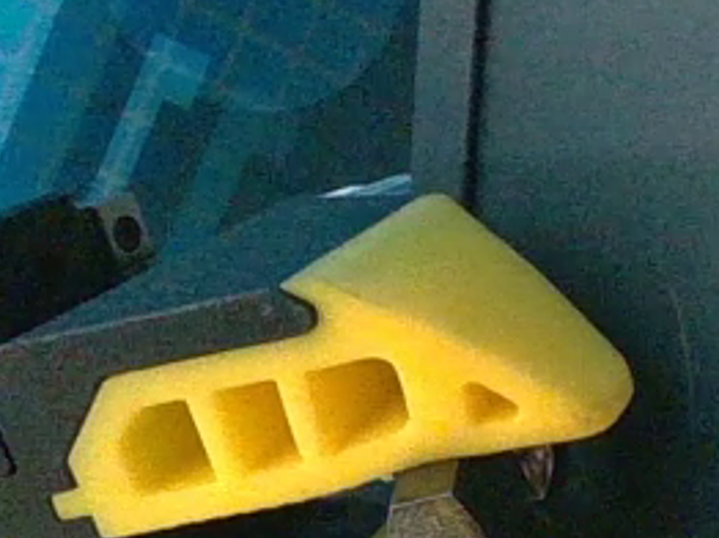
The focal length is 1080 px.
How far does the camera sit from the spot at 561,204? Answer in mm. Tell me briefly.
The camera depth at the spot at 561,204 is 142mm.
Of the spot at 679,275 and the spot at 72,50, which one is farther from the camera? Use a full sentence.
Of the spot at 72,50 and the spot at 679,275, the one farther from the camera is the spot at 72,50.
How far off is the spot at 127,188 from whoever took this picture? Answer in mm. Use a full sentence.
Seen from the camera, the spot at 127,188 lies at a depth of 685mm.
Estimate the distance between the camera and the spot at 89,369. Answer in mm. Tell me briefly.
From the lens, the spot at 89,369 is about 122mm away.
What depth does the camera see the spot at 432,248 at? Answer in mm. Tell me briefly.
The camera depth at the spot at 432,248 is 128mm.
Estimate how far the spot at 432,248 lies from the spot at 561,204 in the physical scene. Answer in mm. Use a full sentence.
The spot at 561,204 and the spot at 432,248 sit about 23mm from each other.
